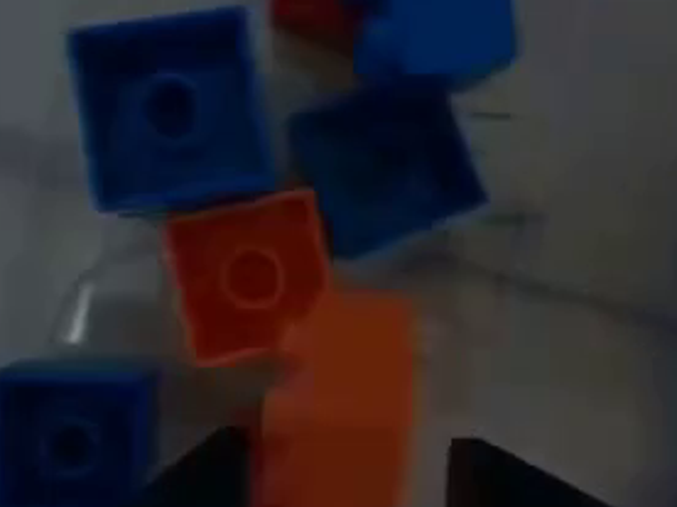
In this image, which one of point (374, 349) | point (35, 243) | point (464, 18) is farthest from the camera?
point (35, 243)

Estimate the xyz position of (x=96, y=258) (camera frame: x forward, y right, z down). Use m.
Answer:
(0.187, -0.058, 0.001)

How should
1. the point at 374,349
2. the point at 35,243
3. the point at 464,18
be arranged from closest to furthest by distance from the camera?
the point at 464,18, the point at 374,349, the point at 35,243

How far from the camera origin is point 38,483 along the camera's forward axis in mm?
161

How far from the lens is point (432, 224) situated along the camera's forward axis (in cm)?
16.4

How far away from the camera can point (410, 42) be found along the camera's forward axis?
13.2 centimetres

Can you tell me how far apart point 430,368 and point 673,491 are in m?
0.068

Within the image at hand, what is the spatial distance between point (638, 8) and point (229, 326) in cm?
12.3

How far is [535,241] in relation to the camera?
19.6 centimetres

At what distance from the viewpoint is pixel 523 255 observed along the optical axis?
19.6 cm

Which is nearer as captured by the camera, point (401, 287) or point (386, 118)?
point (386, 118)

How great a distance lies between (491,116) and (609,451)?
0.087 meters

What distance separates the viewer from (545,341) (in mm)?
197

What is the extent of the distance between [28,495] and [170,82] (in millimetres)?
91

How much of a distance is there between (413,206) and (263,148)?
0.038 m

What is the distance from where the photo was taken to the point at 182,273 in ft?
0.523

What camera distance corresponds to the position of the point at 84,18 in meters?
0.187

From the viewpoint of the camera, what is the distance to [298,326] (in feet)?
0.523

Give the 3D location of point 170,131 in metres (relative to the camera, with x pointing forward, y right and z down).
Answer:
(0.146, -0.031, -0.022)

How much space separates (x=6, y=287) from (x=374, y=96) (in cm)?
9.8

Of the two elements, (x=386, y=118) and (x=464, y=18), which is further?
(x=386, y=118)

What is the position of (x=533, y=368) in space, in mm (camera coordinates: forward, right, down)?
(196, 47, 28)
